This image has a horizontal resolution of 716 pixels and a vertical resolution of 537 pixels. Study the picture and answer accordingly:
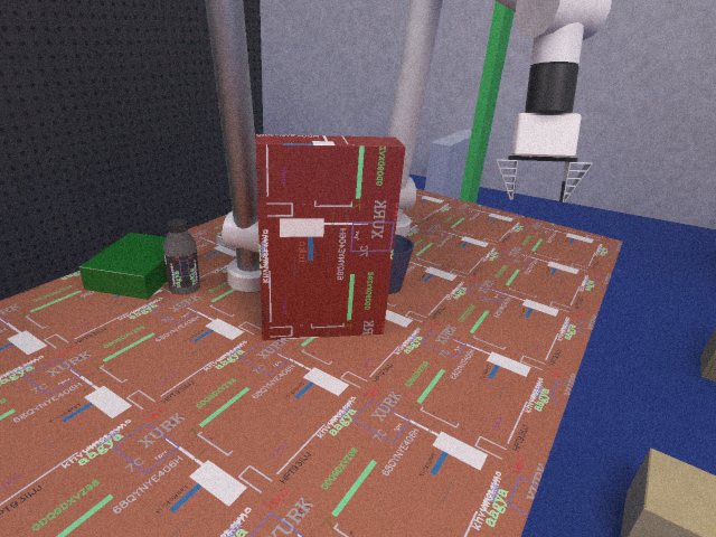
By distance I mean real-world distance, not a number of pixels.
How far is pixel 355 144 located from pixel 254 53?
1105 mm

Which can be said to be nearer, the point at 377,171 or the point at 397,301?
the point at 377,171

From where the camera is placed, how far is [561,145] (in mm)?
626

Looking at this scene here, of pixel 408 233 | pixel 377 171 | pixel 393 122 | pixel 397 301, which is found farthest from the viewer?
pixel 408 233

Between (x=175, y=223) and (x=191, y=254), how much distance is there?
2.28 inches

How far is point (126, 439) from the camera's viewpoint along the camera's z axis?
0.533 meters

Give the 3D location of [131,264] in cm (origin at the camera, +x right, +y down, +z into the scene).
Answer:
(-38.6, -0.7, 79.2)

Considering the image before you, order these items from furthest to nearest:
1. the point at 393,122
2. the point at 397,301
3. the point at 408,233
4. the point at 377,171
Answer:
1. the point at 408,233
2. the point at 393,122
3. the point at 397,301
4. the point at 377,171

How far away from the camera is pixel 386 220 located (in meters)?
0.650

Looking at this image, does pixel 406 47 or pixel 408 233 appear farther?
pixel 408 233

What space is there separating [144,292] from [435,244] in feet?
1.991

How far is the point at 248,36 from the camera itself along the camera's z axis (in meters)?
1.462

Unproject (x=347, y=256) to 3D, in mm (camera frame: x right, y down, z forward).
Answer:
(-15, -17, 666)

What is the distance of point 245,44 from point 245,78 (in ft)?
0.144

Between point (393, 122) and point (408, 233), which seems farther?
point (408, 233)

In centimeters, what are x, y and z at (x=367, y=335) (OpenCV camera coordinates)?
(1.5, 10.5, 74.1)

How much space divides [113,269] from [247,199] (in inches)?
10.12

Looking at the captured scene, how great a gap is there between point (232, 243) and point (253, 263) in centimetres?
5.1

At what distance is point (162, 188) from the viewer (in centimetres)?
136.5

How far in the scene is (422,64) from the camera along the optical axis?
87.8cm

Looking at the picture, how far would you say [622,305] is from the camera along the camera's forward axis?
2.587 metres

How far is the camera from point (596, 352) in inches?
86.35

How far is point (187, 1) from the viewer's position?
124.9cm
